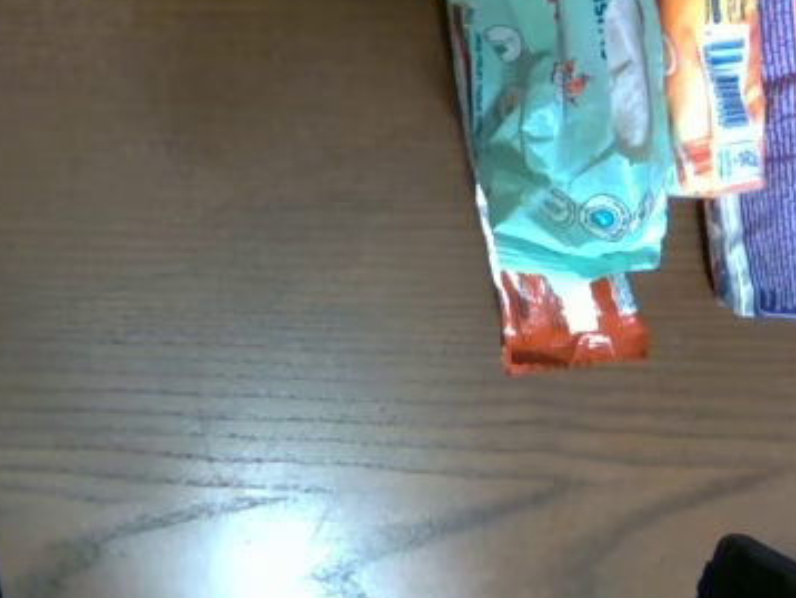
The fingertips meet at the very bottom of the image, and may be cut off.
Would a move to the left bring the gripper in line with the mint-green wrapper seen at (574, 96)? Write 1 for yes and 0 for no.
0
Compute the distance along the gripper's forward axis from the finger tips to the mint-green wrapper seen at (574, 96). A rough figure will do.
5 in.
